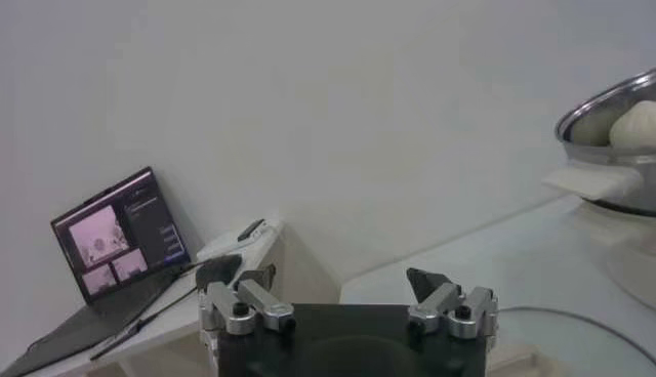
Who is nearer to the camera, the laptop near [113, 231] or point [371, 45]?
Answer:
point [371, 45]
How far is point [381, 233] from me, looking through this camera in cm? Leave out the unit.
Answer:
76.4
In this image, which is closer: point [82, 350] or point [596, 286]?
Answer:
point [596, 286]
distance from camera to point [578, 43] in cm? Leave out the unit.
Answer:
60.2
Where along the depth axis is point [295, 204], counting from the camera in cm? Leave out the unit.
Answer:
77.6
